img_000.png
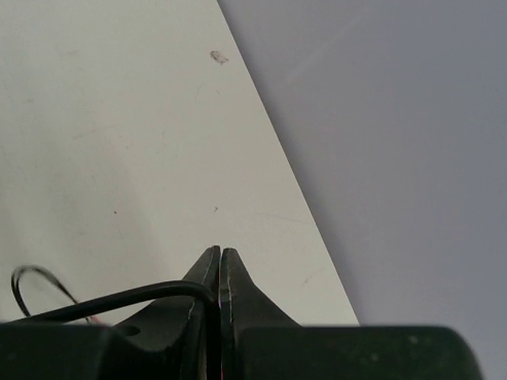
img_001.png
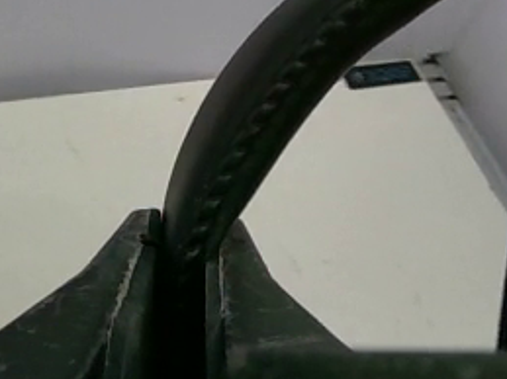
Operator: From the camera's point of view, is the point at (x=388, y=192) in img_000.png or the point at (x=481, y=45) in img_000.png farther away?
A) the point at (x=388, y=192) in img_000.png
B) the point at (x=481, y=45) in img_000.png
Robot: A
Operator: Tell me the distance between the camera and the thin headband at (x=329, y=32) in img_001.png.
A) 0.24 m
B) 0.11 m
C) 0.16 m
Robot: B
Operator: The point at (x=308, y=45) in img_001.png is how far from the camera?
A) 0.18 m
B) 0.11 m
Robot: B
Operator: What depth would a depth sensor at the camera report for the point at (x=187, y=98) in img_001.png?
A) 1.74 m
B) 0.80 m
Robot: B
